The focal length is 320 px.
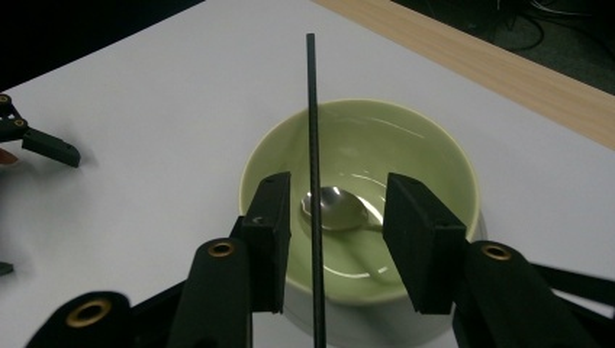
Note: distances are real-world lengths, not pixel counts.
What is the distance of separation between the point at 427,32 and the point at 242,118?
0.26 meters

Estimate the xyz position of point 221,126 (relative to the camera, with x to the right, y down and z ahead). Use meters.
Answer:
(-0.080, -0.044, 0.293)

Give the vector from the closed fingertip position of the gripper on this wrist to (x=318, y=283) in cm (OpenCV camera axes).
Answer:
(-0.4, 3.9, 1.9)

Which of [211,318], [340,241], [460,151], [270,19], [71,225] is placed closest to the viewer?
[211,318]

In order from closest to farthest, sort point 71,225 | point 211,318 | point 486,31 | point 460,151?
point 211,318, point 460,151, point 71,225, point 486,31

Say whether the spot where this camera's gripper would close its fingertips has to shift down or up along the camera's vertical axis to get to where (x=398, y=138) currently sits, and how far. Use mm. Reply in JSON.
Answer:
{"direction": "up", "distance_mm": 29}

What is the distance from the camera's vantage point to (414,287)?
8.1 centimetres

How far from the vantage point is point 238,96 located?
12.42 inches

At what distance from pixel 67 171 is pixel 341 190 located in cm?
24.5

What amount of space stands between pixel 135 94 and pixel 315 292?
303 millimetres

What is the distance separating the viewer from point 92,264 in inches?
8.89

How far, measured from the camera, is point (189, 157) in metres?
0.28

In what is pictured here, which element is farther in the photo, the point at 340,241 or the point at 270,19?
the point at 270,19

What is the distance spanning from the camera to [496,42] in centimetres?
143.9

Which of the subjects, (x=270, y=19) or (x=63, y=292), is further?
(x=270, y=19)

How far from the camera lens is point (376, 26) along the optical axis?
40.2 cm

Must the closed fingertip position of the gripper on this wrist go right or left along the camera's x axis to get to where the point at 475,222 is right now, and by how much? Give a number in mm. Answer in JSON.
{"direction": "right", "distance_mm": 68}

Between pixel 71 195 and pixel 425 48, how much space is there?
1.283ft

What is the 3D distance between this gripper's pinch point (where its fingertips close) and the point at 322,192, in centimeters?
10.7

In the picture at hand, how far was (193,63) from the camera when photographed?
13.91 inches

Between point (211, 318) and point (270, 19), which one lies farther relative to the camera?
point (270, 19)

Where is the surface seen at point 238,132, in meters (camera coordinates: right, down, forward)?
(-0.062, -0.037, 0.287)

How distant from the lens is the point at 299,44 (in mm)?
356

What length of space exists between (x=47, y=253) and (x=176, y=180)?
10.5cm

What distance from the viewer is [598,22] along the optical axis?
4.787ft

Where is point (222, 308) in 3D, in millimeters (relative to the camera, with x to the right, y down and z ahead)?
(-14, 23, 53)

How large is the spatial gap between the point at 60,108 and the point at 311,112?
0.979ft
